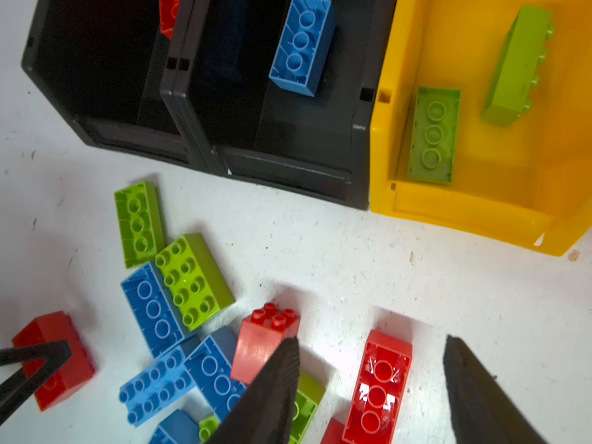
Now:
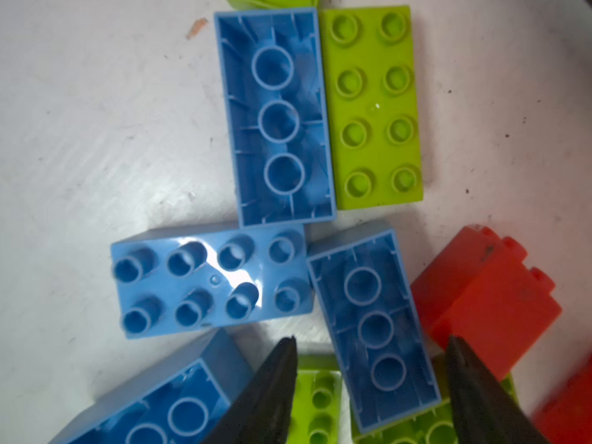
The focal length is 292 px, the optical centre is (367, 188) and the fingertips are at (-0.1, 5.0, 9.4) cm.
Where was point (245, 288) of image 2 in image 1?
[166, 384]
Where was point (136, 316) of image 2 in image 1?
[131, 415]
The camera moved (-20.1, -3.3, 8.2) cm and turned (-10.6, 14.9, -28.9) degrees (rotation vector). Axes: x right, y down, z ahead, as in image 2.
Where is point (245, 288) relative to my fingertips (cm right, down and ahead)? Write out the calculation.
Match in image 1: (166, 384)
Lens distortion: small
With the camera's turn undone = (166, 384) rotated by (10.6, -14.9, 28.9) degrees = (-28, 198)
Shift in x = -28 - 245 = -273 px
Pixels from centre = -28 - 367 = -395 px
Depth = (focal length × move right - pixels from centre × move ahead) / shift = (292 × (-20.1) - (-395) × 8.2) / (-273) = (-5869.2 - (-3239)) / (-273) = -2630.2 / (-273) = 9.6 cm
Right of the camera ≈ -4.0 cm
Down from the camera ≈ 3.1 cm
Offset = (right, down, depth) - fingertips = (-4.0, 3.1, 9.6) - (-0.1, 5.0, 9.4) = (-3.9, -1.9, 0.2) cm
Would closing now pinch that exact spot? maybe
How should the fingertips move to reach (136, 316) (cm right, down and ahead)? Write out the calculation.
Match in image 1: (131, 415)
Lens distortion: small
With the camera's turn undone = (131, 415) rotated by (10.6, -14.9, 28.9) degrees = (-95, 212)
Shift in x = -95 - 136 = -231 px
Pixels from centre = -95 - 367 = -462 px
Depth = (focal length × move right - pixels from centre × move ahead) / shift = (292 × (-20.1) - (-462) × 8.2) / (-231) = (-5869.2 - (-3788.4)) / (-231) = -2080.8 / (-231) = 9.0 cm
Right of the camera ≈ -7.1 cm
Down from the camera ≈ 3.7 cm
Offset = (right, down, depth) - fingertips = (-7.1, 3.7, 9.0) - (-0.1, 5.0, 9.4) = (-7.0, -1.3, -0.4) cm
Would closing now pinch that exact spot? no
